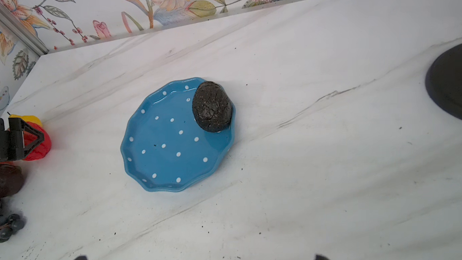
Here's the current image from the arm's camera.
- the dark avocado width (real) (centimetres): 6
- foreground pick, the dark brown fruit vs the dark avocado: dark avocado
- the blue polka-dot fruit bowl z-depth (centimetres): 37
